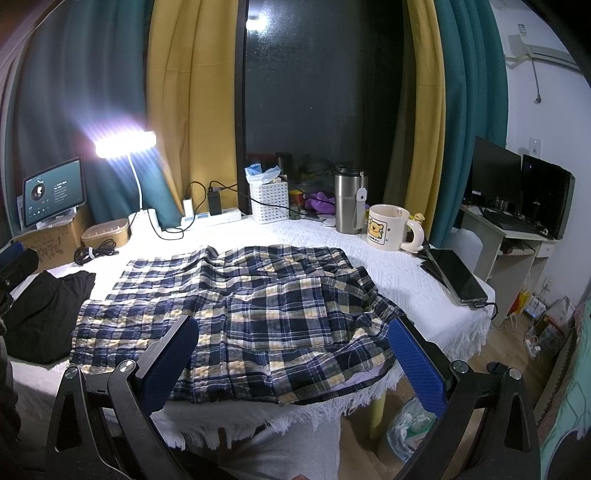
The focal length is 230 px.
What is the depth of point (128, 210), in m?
0.574
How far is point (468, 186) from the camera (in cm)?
87.5
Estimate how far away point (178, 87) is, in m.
0.456
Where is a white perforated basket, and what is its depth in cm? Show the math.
Position in the image: (273, 194)
Edges: (268, 184), (272, 222)
Size in the image = sqrt((272 - 268)**2 + (222 - 184)**2) = 38 px
Real size ~ 11.2 cm
Depth = focal length * real size / size in the image = 230 * 11.2 / 38 = 67.8 cm
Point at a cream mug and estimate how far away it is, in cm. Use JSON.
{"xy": [388, 220], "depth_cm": 45.3}
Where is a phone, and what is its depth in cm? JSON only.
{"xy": [458, 279], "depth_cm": 34.1}
